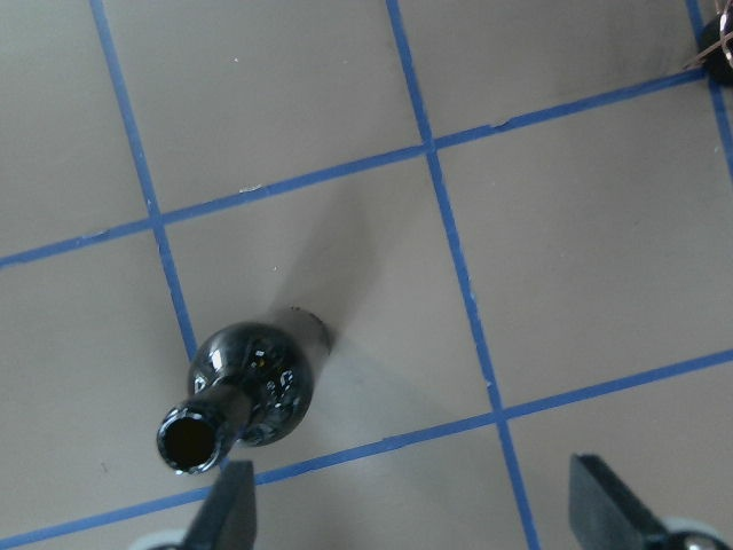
- Quick one: lateral offset from the jaws to the standing bottle seen at 253,385? Round it.
- 0.07 metres left
- please estimate depth for the standing bottle seen at 253,385
Round it.
- approximately 0.27 metres
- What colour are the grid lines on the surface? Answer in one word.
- Blue
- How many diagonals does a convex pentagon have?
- Five diagonals
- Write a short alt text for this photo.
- A dark bottle seen from above on a pale surface marked with a grid of lines, with gripper fingers at the bottom edge.
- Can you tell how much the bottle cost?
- No, the photo doesn't show what the bottle cost.
